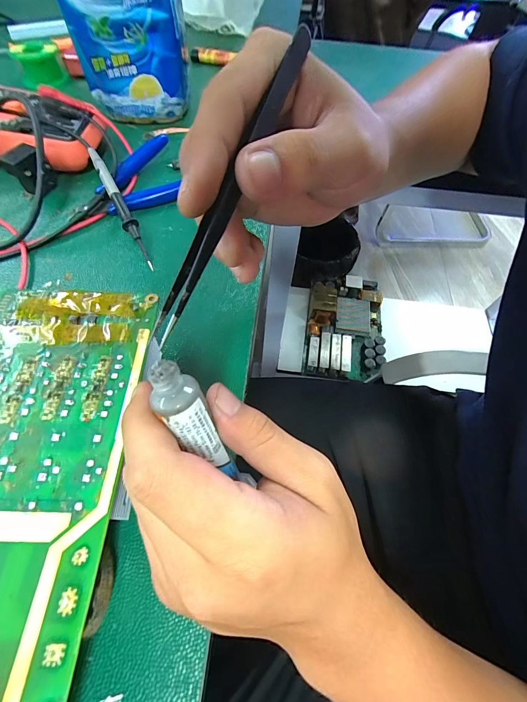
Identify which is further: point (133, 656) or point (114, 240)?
point (114, 240)

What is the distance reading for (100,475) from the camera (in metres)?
0.14

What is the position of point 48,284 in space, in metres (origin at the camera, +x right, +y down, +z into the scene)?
(-0.159, -0.049, 0.230)

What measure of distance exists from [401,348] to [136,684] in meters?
0.96

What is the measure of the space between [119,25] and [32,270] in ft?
0.77

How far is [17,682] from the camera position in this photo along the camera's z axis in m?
0.10

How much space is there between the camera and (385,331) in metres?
0.95

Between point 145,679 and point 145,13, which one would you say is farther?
point 145,13

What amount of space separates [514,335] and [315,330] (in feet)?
2.04

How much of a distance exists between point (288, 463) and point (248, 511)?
0.03m

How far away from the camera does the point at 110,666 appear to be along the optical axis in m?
0.13

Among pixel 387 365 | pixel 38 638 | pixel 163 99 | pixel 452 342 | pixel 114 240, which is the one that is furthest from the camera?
pixel 452 342

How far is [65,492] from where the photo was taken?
0.13 metres

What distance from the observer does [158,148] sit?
0.982 feet

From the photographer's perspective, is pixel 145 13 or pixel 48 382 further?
pixel 145 13

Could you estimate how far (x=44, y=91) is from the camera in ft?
0.95

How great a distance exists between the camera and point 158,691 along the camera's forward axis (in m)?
0.13

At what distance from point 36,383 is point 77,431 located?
3.6 centimetres

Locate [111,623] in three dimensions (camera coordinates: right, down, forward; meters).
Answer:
(-0.067, 0.121, 0.138)

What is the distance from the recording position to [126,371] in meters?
0.16

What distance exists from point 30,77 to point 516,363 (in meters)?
0.60

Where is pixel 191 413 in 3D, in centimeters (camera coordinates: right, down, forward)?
(-2.5, 2.2, 11.1)

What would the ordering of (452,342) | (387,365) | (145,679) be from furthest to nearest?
(452,342)
(387,365)
(145,679)
